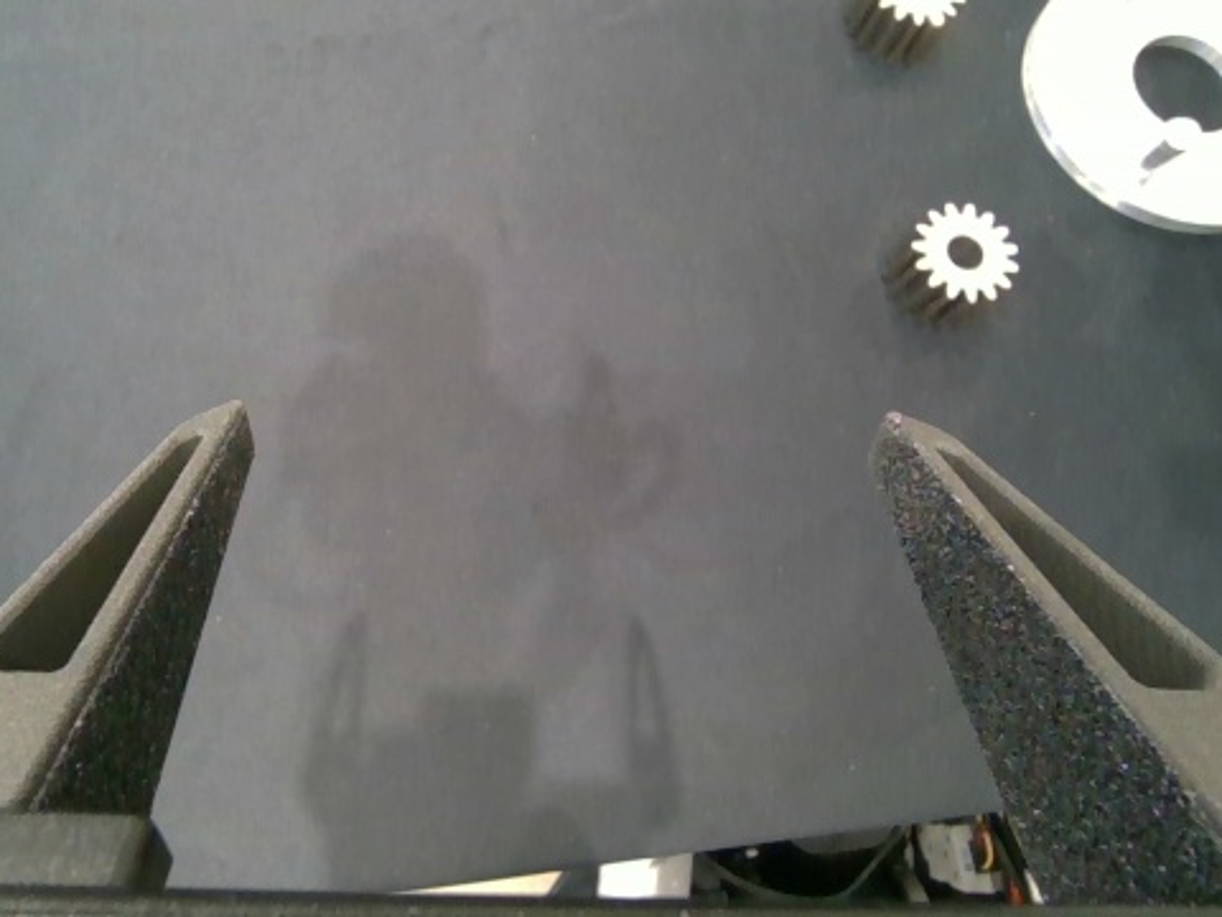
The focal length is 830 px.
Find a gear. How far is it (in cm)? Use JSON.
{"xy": [948, 271], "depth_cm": 31.7}
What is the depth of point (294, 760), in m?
0.291
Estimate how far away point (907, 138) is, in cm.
35.7
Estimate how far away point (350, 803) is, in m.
0.288
